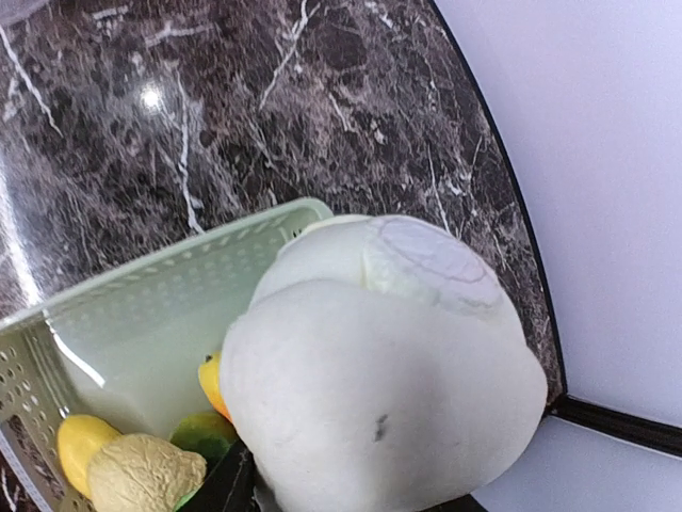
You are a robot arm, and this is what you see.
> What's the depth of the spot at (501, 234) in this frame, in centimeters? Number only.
42.1
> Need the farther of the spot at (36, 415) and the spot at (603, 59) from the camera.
spot at (603, 59)
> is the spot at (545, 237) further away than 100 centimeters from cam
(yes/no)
No.
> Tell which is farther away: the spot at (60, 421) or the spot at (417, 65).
spot at (417, 65)
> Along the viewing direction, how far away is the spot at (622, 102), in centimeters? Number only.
27.7
